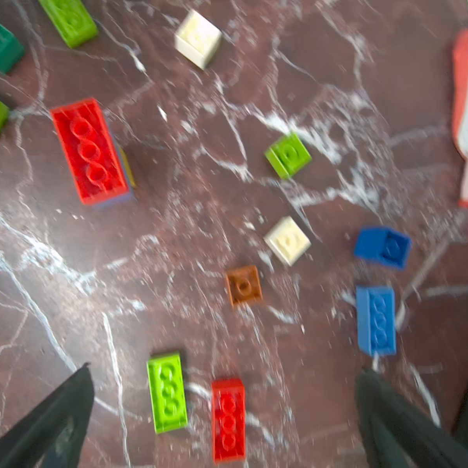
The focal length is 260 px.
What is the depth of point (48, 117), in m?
0.256
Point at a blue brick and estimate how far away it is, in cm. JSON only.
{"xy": [375, 299], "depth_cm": 28.7}
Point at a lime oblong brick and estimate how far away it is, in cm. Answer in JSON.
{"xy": [165, 366], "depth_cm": 26.2}
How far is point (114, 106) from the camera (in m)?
0.266
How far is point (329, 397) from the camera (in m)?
0.300
